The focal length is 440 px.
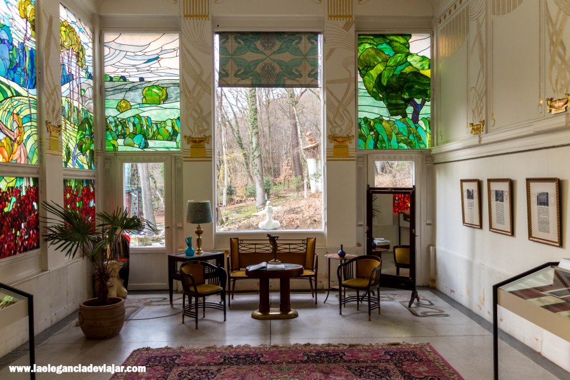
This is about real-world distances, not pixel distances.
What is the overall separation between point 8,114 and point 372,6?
6.62m

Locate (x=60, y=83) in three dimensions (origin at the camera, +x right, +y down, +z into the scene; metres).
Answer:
(-3.51, -1.67, 6.86)

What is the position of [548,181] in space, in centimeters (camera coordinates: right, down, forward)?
(302, -10, 502)

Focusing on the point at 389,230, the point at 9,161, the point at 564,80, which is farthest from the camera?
the point at 389,230

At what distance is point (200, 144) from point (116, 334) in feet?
12.6

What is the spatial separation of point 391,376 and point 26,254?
494 cm

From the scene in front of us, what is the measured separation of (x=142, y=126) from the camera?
345 inches

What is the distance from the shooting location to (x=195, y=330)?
20.2 feet

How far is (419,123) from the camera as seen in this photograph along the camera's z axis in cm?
883

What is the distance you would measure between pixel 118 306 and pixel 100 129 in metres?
4.11

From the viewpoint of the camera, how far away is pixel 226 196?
8852mm

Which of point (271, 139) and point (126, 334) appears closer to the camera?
point (126, 334)

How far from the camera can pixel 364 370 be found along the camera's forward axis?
186 inches

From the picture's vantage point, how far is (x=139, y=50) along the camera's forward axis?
8.77 metres

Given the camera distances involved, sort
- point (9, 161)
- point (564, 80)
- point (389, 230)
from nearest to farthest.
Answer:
point (564, 80) → point (9, 161) → point (389, 230)

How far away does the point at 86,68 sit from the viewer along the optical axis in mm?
8148

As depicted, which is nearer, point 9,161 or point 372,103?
point 9,161

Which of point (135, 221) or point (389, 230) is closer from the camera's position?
point (135, 221)

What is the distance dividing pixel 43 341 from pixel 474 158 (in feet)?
22.3

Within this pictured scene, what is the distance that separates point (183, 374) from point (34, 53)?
4.94m

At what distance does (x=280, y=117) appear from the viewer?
8906 mm

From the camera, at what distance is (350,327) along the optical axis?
6234 millimetres

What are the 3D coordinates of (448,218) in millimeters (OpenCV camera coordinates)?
(3006, 529, 8047)
